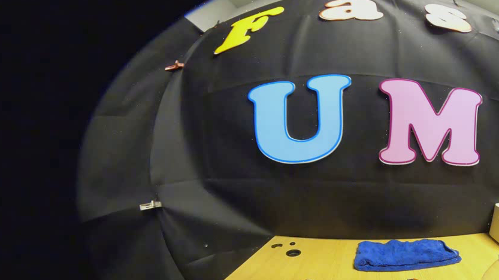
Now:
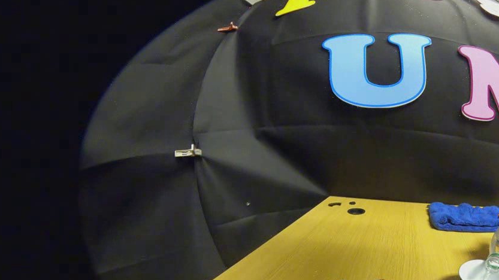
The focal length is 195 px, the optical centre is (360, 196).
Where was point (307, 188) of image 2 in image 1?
[253, 230]
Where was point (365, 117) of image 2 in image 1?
[291, 170]
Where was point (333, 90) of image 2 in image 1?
[259, 146]
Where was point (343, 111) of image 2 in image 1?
[272, 164]
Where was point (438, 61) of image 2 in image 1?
[357, 104]
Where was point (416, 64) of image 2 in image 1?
[332, 113]
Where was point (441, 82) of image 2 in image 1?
[360, 127]
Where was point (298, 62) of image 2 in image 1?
[230, 115]
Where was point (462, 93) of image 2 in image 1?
[381, 137]
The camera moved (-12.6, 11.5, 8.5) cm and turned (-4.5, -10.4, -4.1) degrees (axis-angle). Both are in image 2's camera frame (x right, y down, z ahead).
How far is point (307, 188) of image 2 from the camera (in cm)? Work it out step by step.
Same point in image 1: (253, 230)
Lens distortion: too large to triangulate
Depth by eye: about 74.5 cm
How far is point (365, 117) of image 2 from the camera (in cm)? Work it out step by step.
Same point in image 1: (291, 170)
Lens distortion: too large to triangulate
Depth by eye: about 55.3 cm
